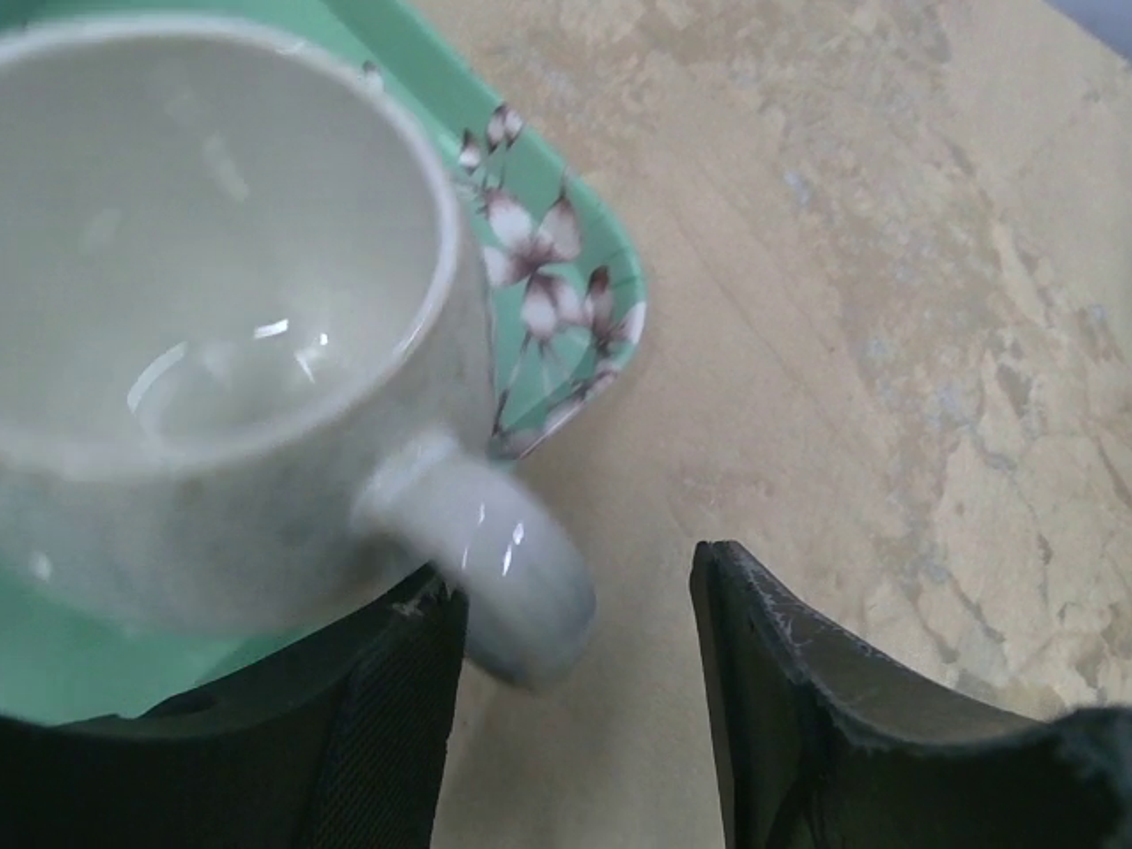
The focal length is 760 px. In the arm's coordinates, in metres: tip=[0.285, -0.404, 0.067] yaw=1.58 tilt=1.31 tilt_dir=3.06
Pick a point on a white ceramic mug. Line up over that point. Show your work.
White ceramic mug: at (98, 172)
Spot straight below the gripper: (540, 619)
Gap right in the picture ≈ -0.097 m
Gap up in the picture ≈ 0.054 m
Picture right, in the arm's axes = (cos(yaw), sin(yaw)) = (cos(1.58), sin(1.58)) = (-0.009, 1.000)
Picture up, in the arm's axes = (-sin(yaw), cos(yaw)) = (-1.000, -0.009)
Move = gap right × picture right + gap up × picture up = -0.097 × (-0.009, 1.000) + 0.054 × (-1.000, -0.009) = (-0.053, -0.097) m
Goal = tip + move = (0.285, -0.404) + (-0.053, -0.097) = (0.232, -0.501) m
Length of the move = √((-0.053)² + (-0.097)²) = 0.111 m
Already lined up (within 0.02 m)? 0.111 ≥ 0.02, so no
